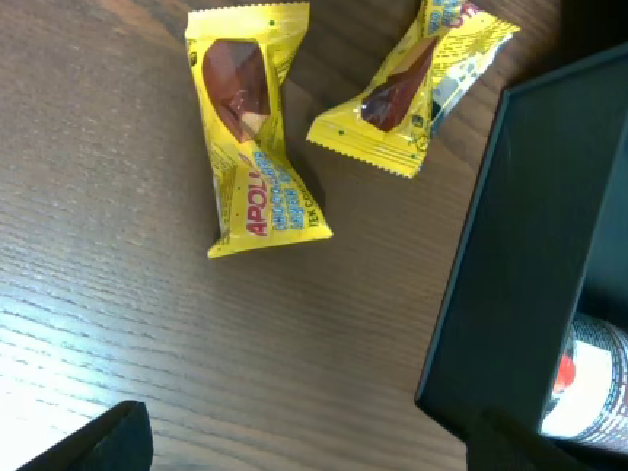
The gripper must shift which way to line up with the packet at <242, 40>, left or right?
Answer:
Left
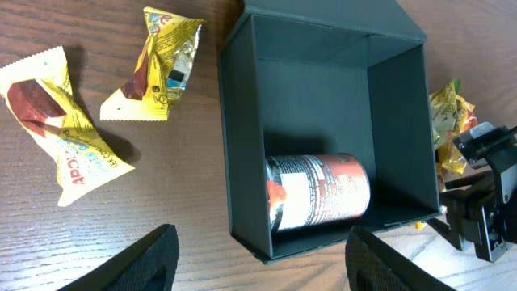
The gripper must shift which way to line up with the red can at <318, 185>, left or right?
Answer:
Right
